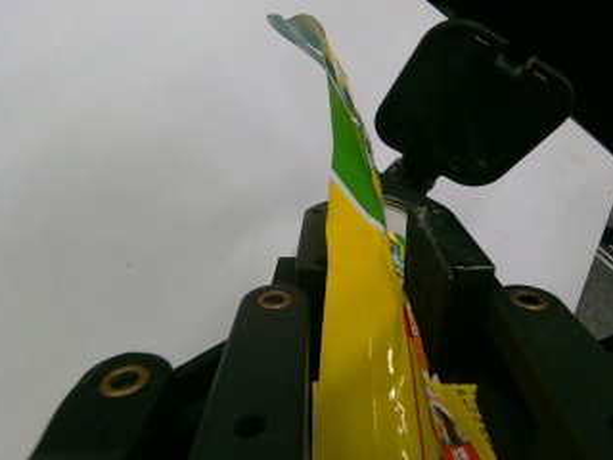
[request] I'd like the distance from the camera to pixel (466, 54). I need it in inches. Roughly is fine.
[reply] 7 inches
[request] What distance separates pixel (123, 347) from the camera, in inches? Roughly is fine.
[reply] 9 inches
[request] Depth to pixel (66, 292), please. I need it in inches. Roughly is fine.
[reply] 9 inches
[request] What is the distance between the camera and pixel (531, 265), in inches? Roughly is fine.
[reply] 13 inches
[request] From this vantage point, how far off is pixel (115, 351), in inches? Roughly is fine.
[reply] 9 inches
